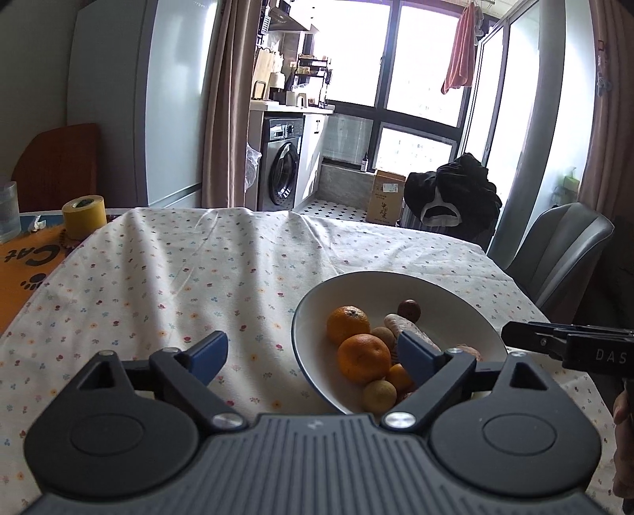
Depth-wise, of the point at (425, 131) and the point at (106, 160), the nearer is the point at (106, 160).
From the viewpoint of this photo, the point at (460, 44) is 150.1 centimeters away.
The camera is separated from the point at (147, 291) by 27.9 centimeters.
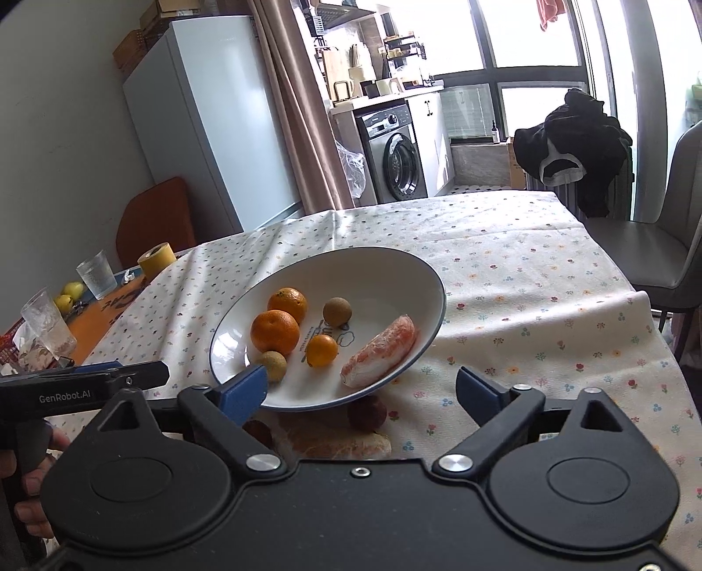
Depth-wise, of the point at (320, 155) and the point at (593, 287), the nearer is the point at (593, 287).
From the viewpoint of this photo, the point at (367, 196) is 169.3 centimeters away.
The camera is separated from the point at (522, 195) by 47.1 centimeters.
